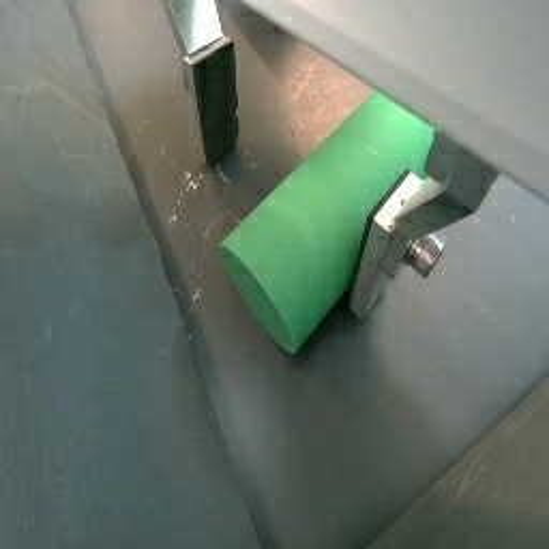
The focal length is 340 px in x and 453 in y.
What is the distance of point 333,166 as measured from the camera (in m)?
0.138

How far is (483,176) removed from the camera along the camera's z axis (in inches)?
3.14

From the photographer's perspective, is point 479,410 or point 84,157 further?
point 84,157

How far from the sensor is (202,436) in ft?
0.348

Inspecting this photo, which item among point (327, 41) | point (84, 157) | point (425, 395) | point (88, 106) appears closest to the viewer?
point (327, 41)

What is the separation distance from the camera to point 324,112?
0.181m

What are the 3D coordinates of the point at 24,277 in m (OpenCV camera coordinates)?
(-0.072, 0.001, 0.098)

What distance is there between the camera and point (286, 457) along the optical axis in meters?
0.116

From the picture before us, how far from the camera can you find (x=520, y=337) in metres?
0.128

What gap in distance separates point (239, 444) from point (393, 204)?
8.1cm

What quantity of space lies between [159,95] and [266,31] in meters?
0.076

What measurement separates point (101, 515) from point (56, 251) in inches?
2.54

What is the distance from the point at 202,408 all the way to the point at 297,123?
12.2cm

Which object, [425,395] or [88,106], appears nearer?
[425,395]

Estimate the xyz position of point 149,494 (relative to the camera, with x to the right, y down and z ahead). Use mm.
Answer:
(-31, 43, 87)

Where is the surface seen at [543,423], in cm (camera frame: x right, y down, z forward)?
(8.6, 3.5, 10.3)

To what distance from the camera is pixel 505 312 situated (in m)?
0.132

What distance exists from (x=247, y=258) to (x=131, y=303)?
42 mm

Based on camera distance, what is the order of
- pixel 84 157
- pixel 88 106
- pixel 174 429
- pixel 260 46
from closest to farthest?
1. pixel 174 429
2. pixel 84 157
3. pixel 88 106
4. pixel 260 46

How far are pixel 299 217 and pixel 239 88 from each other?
9.7cm

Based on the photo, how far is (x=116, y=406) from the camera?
9.4 cm

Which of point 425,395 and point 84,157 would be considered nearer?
point 425,395

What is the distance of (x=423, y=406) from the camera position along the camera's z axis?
0.120 meters
